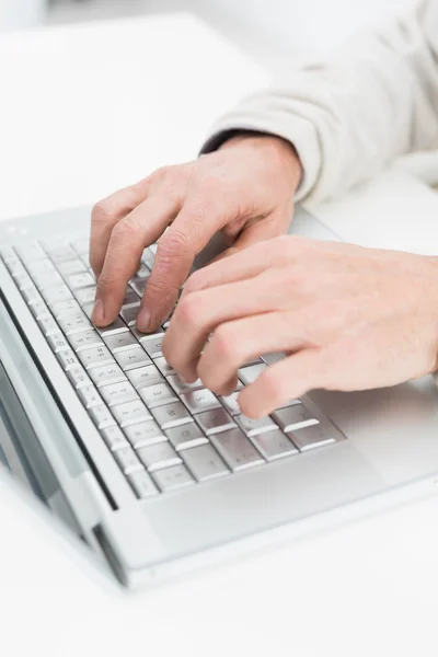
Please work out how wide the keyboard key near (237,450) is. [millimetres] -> around 15 millimetres
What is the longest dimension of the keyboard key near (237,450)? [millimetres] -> around 25 millimetres
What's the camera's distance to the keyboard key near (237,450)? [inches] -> around 21.5 inches
